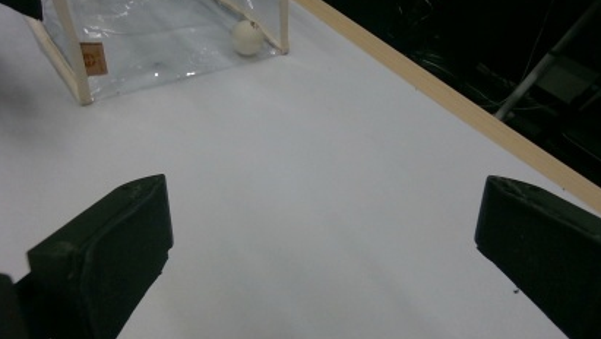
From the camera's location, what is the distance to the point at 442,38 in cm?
179.5

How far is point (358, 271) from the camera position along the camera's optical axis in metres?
0.239

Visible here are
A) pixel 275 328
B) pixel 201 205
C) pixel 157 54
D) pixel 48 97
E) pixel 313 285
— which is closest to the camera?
pixel 275 328

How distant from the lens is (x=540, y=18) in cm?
141.9

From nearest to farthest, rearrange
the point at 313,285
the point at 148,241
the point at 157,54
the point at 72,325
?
the point at 72,325 < the point at 148,241 < the point at 313,285 < the point at 157,54

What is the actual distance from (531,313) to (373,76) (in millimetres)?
307

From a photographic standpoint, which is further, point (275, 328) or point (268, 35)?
point (268, 35)

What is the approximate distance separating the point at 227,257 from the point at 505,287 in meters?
0.218

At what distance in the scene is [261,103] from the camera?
1.135 ft

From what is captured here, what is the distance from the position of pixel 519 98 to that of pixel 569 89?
19.0cm

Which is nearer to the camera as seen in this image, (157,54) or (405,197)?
(405,197)

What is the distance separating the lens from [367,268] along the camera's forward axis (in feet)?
0.793

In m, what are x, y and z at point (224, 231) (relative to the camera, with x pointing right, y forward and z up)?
(-0.057, 0.239, -0.047)

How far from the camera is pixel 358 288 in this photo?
23.0 centimetres

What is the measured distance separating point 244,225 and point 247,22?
0.854 feet

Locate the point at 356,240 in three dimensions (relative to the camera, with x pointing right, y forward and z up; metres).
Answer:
(0.044, 0.256, -0.057)

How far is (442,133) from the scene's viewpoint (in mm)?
368

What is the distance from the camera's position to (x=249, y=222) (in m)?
0.248

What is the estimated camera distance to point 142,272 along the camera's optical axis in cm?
7.2

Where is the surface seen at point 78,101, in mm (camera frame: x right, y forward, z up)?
(-210, 294, 64)

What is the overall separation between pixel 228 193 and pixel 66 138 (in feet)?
0.489

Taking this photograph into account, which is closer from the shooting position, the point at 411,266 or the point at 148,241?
the point at 148,241

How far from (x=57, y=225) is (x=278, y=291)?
160 millimetres
